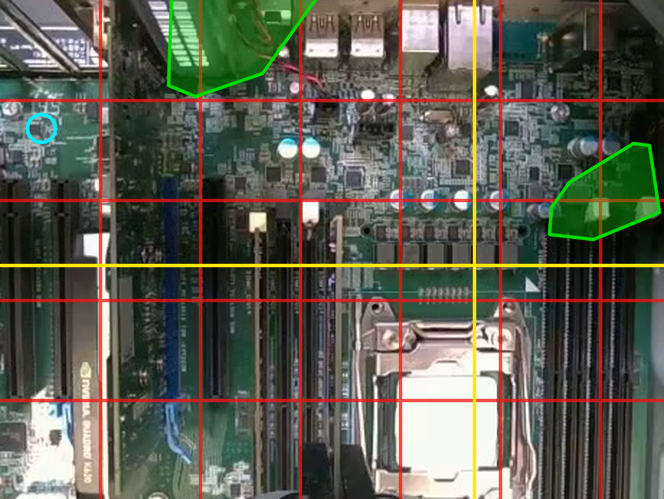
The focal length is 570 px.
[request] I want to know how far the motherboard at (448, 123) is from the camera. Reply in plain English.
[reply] The depth is 0.238 m.
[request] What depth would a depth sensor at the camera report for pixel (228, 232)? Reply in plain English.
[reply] Around 0.235 m.
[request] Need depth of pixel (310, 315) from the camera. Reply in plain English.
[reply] Close to 0.233 m.
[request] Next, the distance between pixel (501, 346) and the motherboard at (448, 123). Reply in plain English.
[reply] I get 0.094 m.
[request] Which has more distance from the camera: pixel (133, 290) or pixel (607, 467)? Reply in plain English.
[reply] The farther one is pixel (607, 467).
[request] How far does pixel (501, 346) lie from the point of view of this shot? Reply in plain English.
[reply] Depth: 0.238 m.
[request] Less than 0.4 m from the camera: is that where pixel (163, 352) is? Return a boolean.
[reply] true
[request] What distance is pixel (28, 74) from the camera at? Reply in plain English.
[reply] It's about 0.227 m away.
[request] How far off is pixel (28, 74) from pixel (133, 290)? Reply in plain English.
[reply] My estimate is 0.116 m.
